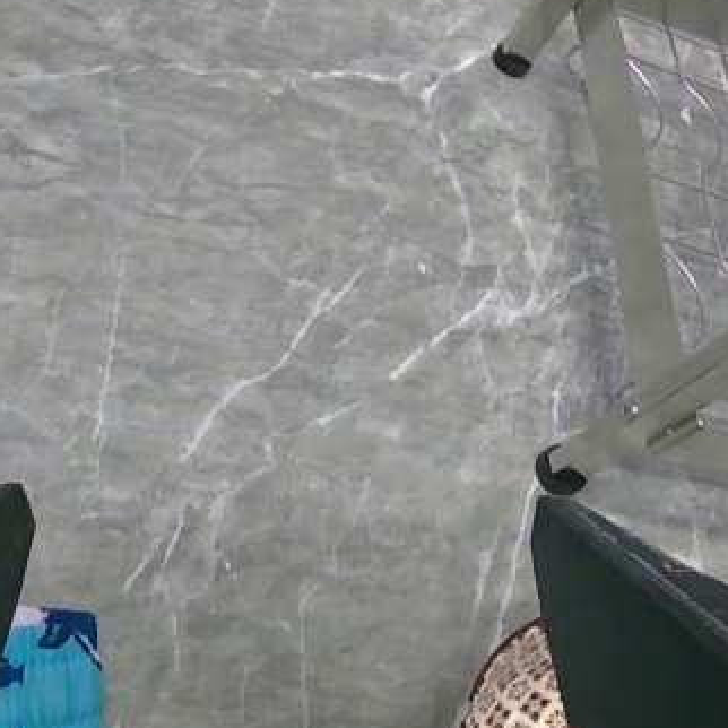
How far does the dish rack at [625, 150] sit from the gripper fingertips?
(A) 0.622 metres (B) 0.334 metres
B
